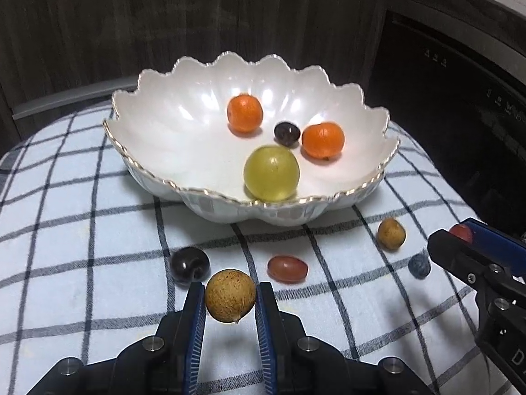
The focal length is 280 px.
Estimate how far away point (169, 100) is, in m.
0.316
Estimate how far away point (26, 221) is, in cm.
22.3
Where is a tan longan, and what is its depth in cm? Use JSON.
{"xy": [231, 295], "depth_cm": 11.1}
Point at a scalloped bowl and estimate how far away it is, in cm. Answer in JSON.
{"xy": [160, 109], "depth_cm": 30.6}
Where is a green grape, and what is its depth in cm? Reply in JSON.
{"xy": [271, 173], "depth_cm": 22.0}
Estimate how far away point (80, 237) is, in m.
0.217
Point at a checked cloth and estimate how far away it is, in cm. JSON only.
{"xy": [59, 229], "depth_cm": 22.1}
